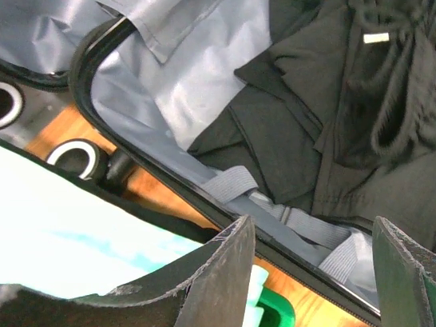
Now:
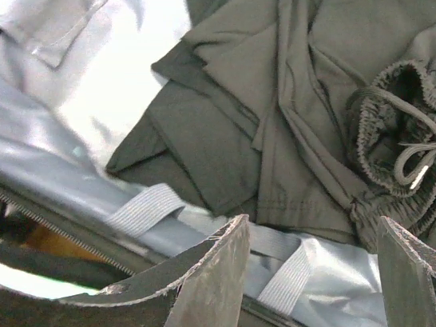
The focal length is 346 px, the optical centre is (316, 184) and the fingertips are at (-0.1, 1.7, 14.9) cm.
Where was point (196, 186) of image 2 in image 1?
[263, 176]
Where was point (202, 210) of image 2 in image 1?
[264, 197]
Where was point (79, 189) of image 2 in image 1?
[177, 161]
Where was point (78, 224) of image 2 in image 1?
[183, 185]
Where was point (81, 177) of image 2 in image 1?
[177, 152]
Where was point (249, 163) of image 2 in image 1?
[310, 162]
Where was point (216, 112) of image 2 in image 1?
[287, 115]
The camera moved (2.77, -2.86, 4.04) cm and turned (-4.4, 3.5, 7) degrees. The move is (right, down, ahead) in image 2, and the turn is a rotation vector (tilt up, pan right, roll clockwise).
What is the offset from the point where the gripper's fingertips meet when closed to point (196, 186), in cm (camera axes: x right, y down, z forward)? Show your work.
In image 1: (263, 176)
Lens distortion: small
Corrected for the turn = (263, 176) rotated by (4.4, -3.5, -7) degrees = (239, 157)
Parallax in x = 239 - 196 = 43 px
Pixels from centre = 239 - 316 = -77 px
Depth = (focal length * move right - pixels from centre * move ahead) / parallax = (346 * 2.77 - (-77) * 4.04) / 43 = (958.42 - (-311.08)) / 43 = 1269.5 / 43 = 29.5 cm
Right of the camera = (x - centre x) * depth / focal length = (196 - 316) * 29.5 / 346 = -10.2 cm
Down from the camera = (y - centre y) * depth / focal length = (186 - 184) * 29.5 / 346 = 0.2 cm
Offset = (right, down, depth) - fingertips = (-10.2, 0.2, 29.5) - (-0.1, 1.7, 14.9) = (-10.1, -1.5, 14.6) cm
Would closing now pinch that exact spot? no
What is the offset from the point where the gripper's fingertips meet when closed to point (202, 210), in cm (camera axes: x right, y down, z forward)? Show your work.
In image 1: (264, 197)
Lens distortion: small
Corrected for the turn = (264, 197) rotated by (4.4, -3.5, -7) degrees = (243, 178)
Parallax in x = 243 - 202 = 41 px
Pixels from centre = 243 - 316 = -73 px
Depth = (focal length * move right - pixels from centre * move ahead) / parallax = (346 * 2.77 - (-73) * 4.04) / 41 = (958.42 - (-294.92)) / 41 = 1253.34 / 41 = 30.6 cm
Right of the camera = (x - centre x) * depth / focal length = (202 - 316) * 30.6 / 346 = -10.1 cm
Down from the camera = (y - centre y) * depth / focal length = (210 - 184) * 30.6 / 346 = 2.3 cm
Offset = (right, down, depth) - fingertips = (-10.1, 2.3, 30.6) - (-0.1, 1.7, 14.9) = (-10.0, 0.6, 15.7) cm
Would closing now pinch that exact spot? no
